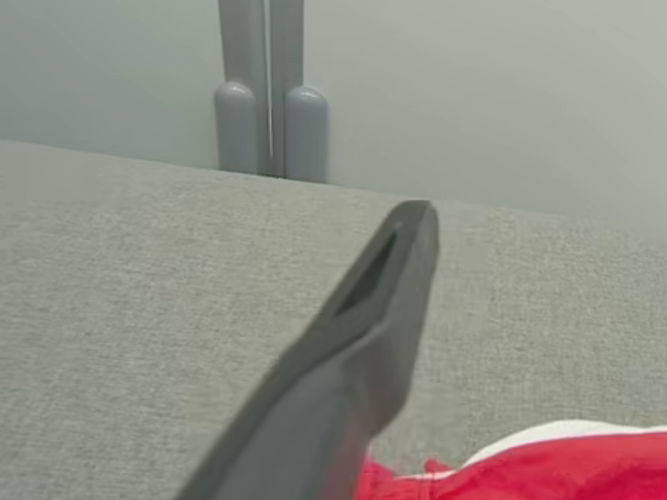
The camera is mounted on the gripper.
1. How far from the camera would you say the surface at (439, 440) is, in mm?
About 318 mm
2. Guess how far the surface at (27, 192) is from the lens. (Unit: mm)
About 435 mm
3. Camera-wise, the surface at (423, 100) or the surface at (149, 426), which is closer?
The surface at (149, 426)
